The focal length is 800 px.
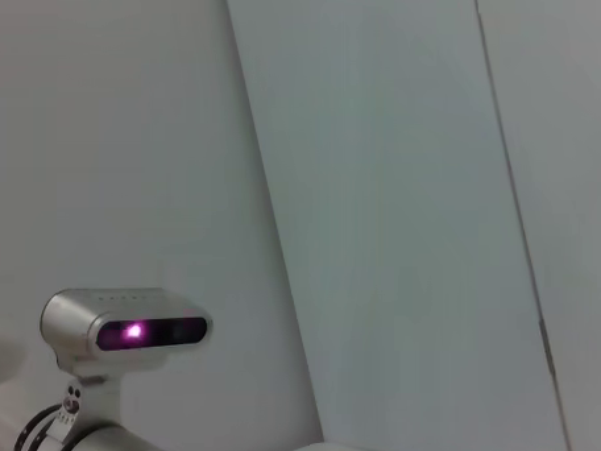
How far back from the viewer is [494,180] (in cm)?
65.4

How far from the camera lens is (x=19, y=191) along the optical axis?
836 mm

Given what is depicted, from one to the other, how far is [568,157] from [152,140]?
1.616 ft

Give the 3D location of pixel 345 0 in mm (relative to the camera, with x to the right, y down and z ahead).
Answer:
(44, -216, 776)

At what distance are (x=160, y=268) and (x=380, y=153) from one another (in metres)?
0.301

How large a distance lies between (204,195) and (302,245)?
0.130 metres

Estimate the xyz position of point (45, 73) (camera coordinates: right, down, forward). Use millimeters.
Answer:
(-265, -158, 847)

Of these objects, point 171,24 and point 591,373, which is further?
point 171,24

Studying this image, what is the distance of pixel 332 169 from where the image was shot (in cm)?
85.8

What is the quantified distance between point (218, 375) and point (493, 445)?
360mm

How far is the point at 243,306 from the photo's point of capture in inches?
38.43

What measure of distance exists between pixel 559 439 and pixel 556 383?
0.051 metres

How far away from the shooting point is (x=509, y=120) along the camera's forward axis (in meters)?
0.626

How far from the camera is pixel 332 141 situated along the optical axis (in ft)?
2.777

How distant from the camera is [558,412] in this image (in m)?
0.651

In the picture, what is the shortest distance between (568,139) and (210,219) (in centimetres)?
48.2

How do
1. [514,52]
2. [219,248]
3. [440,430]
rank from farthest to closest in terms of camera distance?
1. [219,248]
2. [440,430]
3. [514,52]

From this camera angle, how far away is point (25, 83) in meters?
0.836

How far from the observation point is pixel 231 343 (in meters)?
0.968

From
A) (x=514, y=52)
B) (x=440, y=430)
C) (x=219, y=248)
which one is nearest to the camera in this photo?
(x=514, y=52)

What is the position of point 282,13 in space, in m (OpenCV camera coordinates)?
(-0.019, -0.229, 0.873)

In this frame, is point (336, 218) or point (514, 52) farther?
point (336, 218)

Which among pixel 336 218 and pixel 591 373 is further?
pixel 336 218
